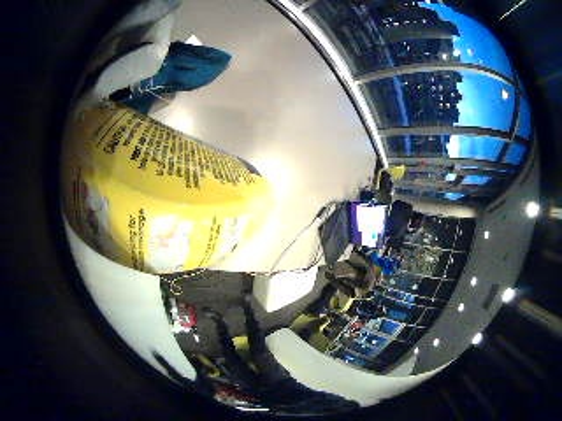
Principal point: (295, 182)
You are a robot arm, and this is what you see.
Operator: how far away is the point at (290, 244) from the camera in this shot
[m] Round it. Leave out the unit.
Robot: 0.46
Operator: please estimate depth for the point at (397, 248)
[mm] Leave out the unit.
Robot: 2116
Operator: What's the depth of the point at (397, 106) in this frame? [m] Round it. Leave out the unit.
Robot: 1.63
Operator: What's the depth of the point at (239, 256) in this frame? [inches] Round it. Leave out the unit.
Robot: 13
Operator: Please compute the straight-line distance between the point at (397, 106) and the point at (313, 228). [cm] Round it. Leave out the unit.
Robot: 228
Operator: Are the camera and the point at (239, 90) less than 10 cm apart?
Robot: No.
